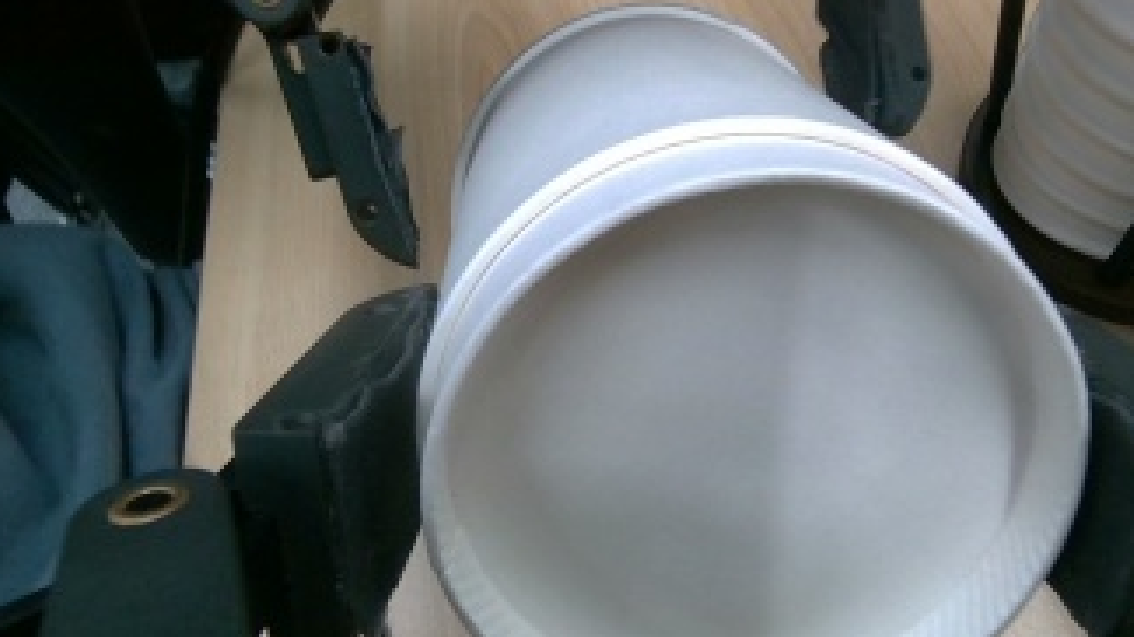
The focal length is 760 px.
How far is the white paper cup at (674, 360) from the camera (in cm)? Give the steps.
Actual size ≈ 5.9 cm
Endpoints: (428, 360), (1076, 360)
Size in pixels = 1076 - 428 = 648 px
Depth = focal length · actual size / size in pixels = 760 · 5.9 / 648 = 6.9 cm
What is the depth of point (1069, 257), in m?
0.222
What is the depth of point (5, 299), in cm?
27.9
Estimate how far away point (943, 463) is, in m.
0.074
